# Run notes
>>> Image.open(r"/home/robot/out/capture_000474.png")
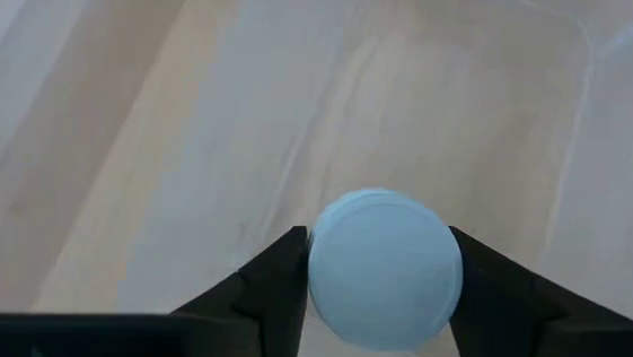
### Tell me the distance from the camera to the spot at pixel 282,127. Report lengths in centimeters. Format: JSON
{"result_cm": 17.6}

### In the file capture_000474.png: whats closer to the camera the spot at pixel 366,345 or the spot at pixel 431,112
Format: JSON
{"result": "spot at pixel 366,345"}

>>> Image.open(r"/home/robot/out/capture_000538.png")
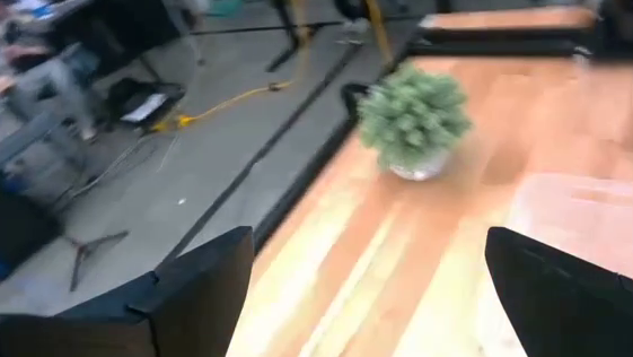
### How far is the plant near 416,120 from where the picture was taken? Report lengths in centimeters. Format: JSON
{"result_cm": 45.3}

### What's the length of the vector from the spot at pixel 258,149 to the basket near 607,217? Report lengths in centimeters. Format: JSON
{"result_cm": 217.6}

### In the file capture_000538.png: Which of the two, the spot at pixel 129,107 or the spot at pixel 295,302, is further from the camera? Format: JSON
{"result": "spot at pixel 129,107"}

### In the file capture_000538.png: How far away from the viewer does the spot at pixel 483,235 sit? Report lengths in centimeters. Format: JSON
{"result_cm": 43.5}

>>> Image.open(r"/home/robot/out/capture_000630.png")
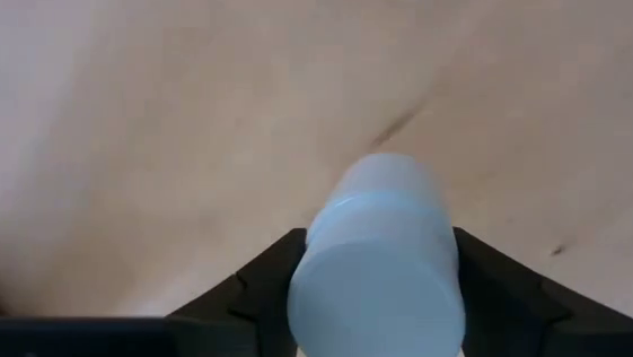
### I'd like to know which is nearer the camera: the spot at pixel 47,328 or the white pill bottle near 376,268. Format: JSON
{"result": "spot at pixel 47,328"}

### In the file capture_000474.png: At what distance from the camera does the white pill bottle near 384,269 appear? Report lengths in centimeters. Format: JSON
{"result_cm": 8.5}

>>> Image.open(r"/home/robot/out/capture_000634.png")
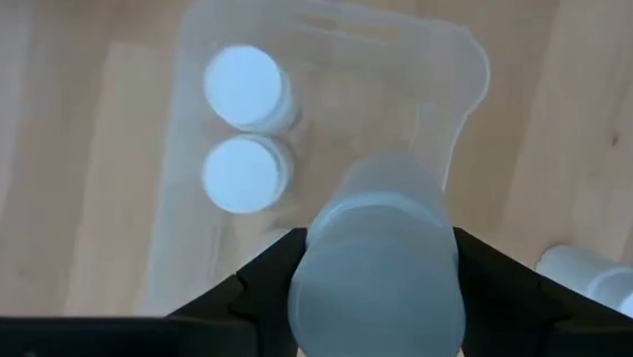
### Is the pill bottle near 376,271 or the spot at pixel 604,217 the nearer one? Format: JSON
{"result": "pill bottle near 376,271"}

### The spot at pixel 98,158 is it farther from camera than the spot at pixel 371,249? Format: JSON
{"result": true}

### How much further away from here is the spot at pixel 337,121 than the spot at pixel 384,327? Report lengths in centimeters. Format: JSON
{"result_cm": 17.0}

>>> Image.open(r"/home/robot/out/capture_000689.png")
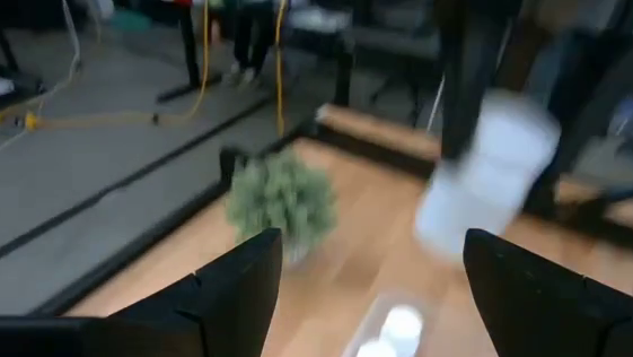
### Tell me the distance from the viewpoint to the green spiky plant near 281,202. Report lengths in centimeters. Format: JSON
{"result_cm": 44.1}

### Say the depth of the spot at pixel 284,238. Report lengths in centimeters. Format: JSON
{"result_cm": 44.6}

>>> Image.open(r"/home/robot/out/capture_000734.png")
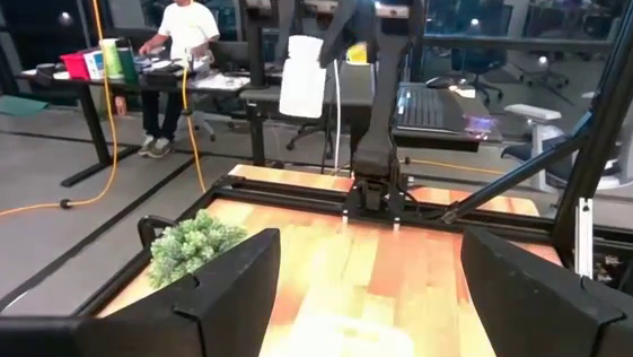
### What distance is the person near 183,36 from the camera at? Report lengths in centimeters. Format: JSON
{"result_cm": 253.5}

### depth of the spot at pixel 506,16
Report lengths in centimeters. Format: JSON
{"result_cm": 334.4}

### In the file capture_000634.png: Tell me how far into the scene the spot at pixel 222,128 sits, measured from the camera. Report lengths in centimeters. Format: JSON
{"result_cm": 24.3}

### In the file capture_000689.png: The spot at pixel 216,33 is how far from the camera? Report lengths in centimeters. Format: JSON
{"result_cm": 448.5}

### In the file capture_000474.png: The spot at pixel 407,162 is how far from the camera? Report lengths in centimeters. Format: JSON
{"result_cm": 16.8}

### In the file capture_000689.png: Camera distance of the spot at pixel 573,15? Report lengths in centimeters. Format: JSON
{"result_cm": 14.6}

